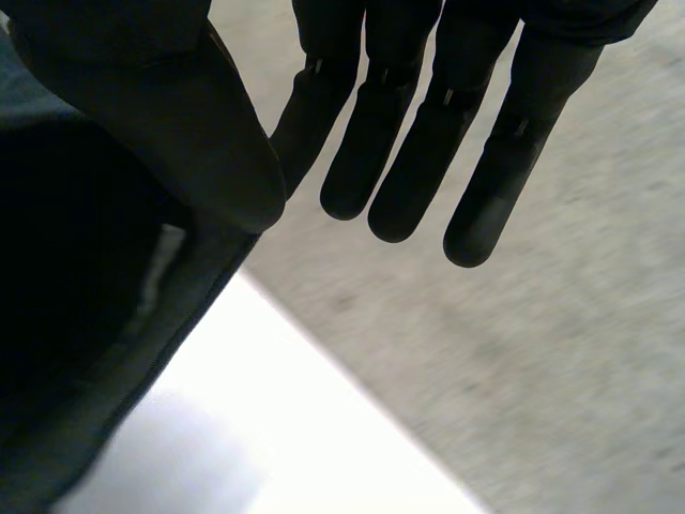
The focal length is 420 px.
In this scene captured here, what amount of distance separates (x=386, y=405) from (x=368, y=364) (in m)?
0.061

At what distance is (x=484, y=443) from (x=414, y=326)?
0.178m

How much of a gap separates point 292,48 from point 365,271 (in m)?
0.338

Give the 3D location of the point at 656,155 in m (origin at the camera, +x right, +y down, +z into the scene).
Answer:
(0.385, -0.118, 0.505)

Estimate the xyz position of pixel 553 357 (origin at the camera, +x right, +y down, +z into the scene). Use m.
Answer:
(0.273, 0.132, 0.532)

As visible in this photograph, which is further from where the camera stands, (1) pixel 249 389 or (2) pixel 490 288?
(2) pixel 490 288

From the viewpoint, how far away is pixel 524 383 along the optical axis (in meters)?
0.540

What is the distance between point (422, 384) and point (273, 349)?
0.709ft

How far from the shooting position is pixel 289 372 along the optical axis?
1.536ft

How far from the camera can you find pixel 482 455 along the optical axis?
1.812 ft

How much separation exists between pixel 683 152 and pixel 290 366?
1.739ft

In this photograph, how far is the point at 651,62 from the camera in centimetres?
50.6

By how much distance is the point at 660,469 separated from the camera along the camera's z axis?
19.90 inches

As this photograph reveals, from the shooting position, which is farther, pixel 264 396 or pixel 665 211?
pixel 665 211

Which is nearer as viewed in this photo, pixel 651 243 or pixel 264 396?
pixel 264 396

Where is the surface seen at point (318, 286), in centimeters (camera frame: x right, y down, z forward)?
(-2.9, 4.7, 60.1)

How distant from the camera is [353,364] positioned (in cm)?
59.1

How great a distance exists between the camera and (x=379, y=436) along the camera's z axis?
1.644 feet

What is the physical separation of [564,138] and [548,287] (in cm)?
18.9

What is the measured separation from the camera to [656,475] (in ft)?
1.663

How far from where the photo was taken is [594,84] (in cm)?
52.0
